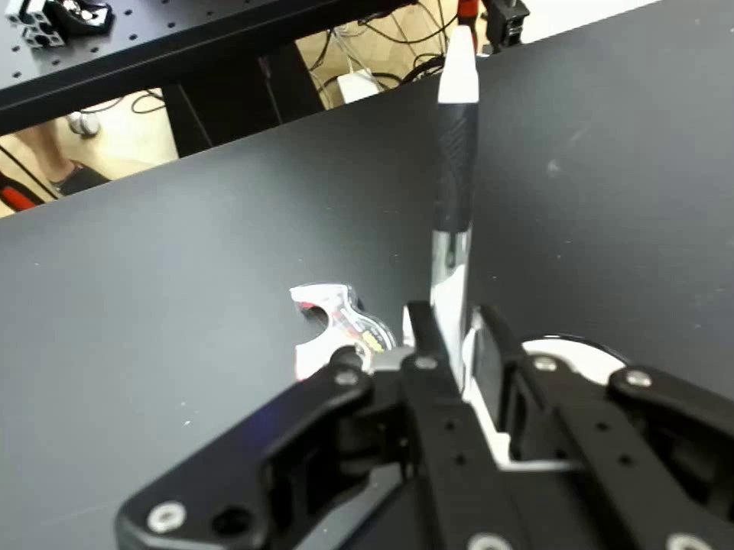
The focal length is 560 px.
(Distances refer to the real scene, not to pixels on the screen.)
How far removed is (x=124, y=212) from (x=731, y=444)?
1.386 feet

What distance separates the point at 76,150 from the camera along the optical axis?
1511 millimetres

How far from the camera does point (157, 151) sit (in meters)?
1.484

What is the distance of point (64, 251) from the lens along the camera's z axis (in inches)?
16.58

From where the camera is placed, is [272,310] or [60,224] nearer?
[272,310]

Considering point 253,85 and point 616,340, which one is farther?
point 253,85

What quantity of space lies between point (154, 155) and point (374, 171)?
1225mm

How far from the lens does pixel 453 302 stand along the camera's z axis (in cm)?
17.2

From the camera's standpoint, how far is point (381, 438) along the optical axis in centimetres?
12.2

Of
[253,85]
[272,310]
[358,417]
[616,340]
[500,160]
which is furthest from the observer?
[253,85]

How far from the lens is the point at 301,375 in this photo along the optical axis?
342 millimetres

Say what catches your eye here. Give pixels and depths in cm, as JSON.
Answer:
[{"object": "pen", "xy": [456, 169], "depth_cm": 16.3}]

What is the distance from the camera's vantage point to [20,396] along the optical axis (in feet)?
1.220

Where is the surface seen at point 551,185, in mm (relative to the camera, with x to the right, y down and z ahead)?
(131, -64, 401)

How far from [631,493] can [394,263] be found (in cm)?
31.0

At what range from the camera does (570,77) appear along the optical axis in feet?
1.450

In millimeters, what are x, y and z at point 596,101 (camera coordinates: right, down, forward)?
(173, -132, 429)

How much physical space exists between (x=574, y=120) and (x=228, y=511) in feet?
1.350
